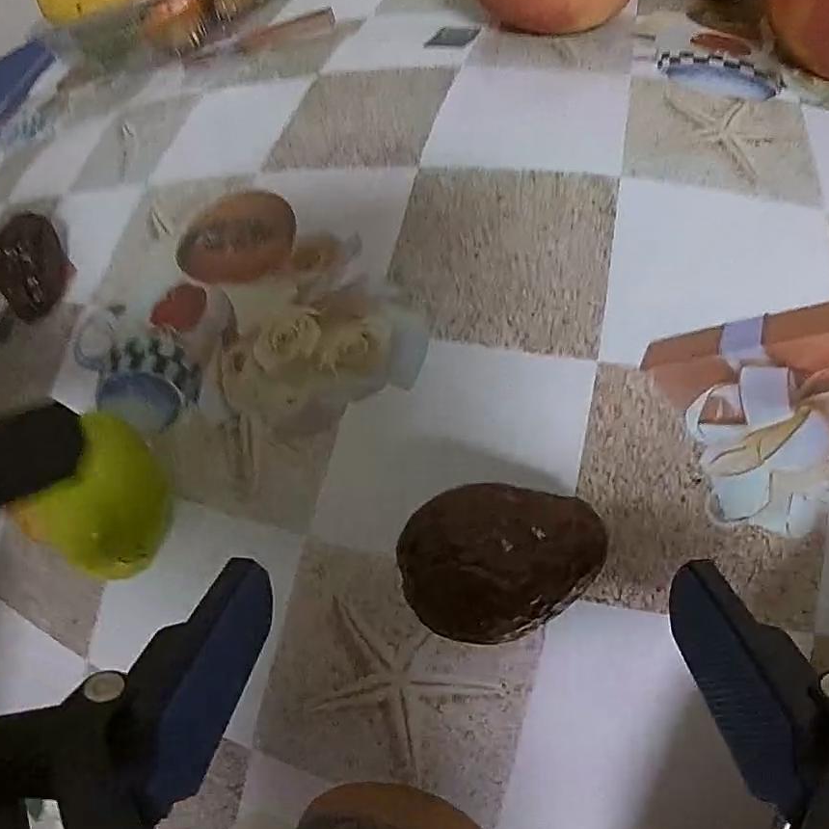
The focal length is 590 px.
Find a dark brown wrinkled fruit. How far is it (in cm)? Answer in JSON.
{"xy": [500, 562], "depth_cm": 11.6}
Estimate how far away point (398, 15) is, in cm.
24.7
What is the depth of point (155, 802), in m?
0.06
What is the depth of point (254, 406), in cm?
17.2
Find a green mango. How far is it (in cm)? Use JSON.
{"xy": [113, 499], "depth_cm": 13.6}
